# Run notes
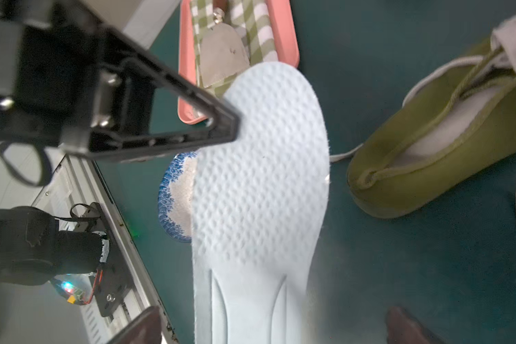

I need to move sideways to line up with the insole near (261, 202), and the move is 0.3 in left.
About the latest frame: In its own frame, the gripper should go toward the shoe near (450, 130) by 5.7 in right and 1.8 in up.
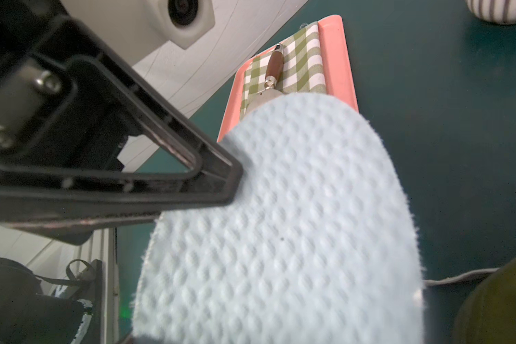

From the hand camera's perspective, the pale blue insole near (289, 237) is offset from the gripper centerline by 1.9 in up.
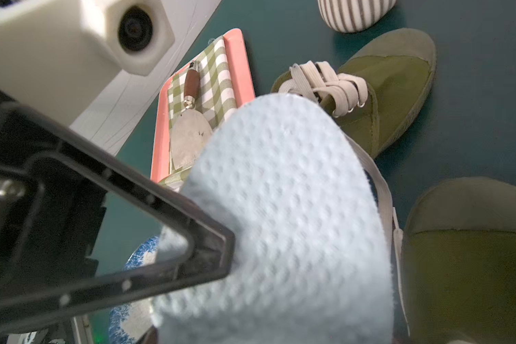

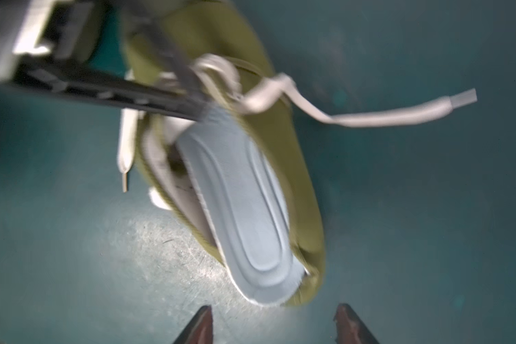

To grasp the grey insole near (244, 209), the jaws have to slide left.
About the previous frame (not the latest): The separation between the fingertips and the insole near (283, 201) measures 2.0 in.
